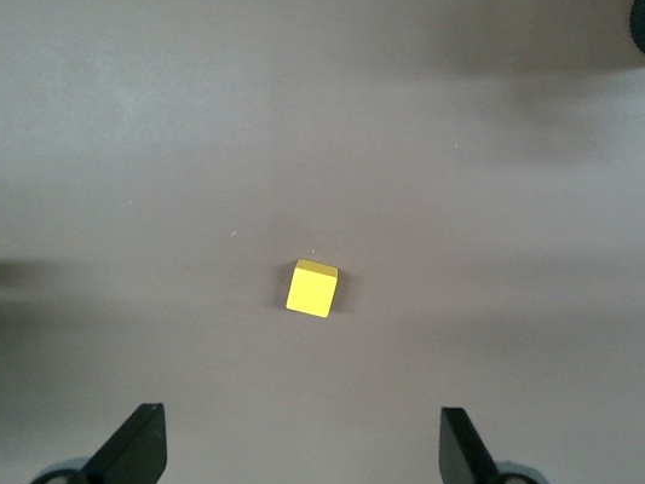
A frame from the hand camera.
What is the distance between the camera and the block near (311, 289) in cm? 53.6
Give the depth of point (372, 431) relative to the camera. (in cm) 61.2
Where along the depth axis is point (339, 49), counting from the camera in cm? 53.4
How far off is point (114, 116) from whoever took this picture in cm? 56.0
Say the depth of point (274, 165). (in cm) 56.0
